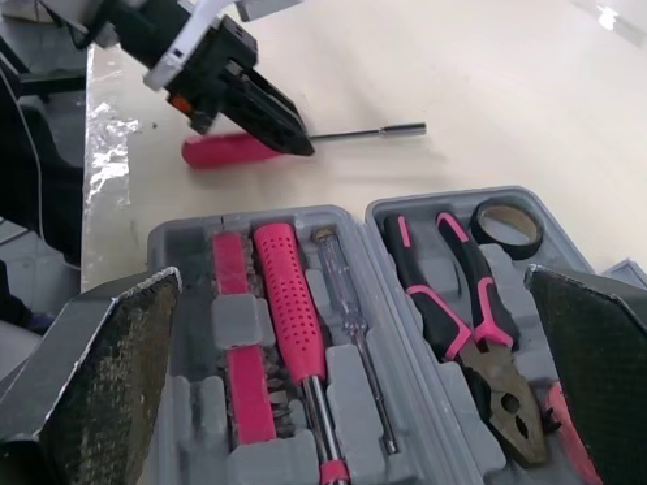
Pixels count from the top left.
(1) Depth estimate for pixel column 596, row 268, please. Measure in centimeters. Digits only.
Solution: 32.2
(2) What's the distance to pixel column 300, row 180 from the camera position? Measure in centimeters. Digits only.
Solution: 35.5
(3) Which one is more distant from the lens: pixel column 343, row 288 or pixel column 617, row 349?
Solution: pixel column 343, row 288
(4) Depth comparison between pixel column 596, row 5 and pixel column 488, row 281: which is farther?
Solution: pixel column 596, row 5
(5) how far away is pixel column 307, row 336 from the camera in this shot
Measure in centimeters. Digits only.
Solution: 24.3
